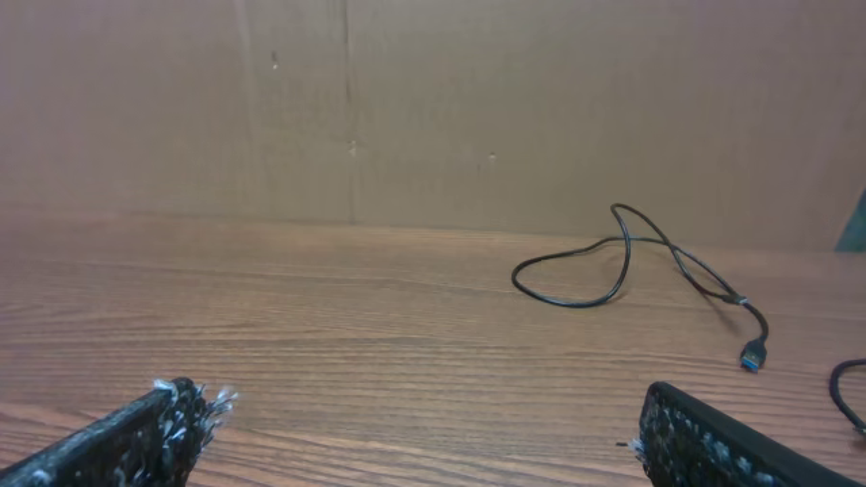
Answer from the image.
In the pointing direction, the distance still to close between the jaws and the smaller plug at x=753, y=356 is 236mm.
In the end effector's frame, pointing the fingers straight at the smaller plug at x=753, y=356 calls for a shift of 283mm right and 180mm down.
